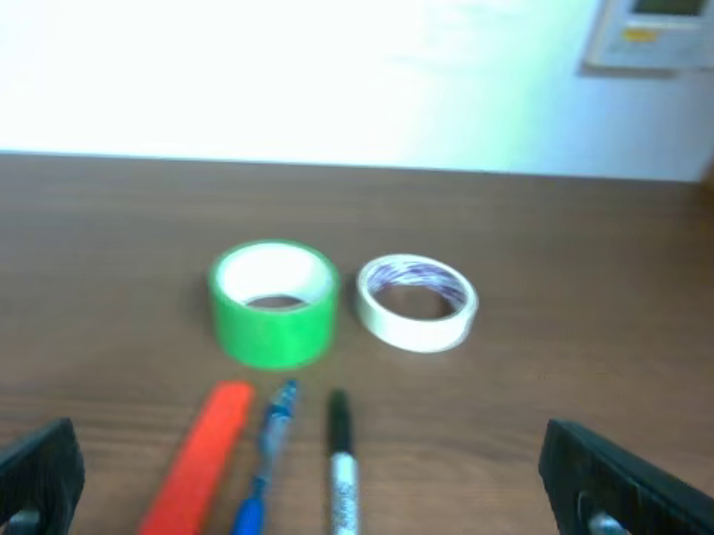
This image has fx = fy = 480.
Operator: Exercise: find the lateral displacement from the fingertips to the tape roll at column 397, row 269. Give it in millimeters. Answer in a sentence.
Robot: Seen from the wrist camera, the tape roll at column 397, row 269 is offset from the fingertips by 70 millimeters to the right.
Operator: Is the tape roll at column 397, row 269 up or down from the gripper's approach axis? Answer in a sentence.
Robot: To aim directly at the tape roll at column 397, row 269, the end effector must shift, in its own frame, down.
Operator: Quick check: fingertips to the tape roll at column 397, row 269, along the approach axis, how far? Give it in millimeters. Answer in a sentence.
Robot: The along-axis distance from the fingertips to the tape roll at column 397, row 269 works out to 312 millimeters.
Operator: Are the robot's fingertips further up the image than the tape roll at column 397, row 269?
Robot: No.
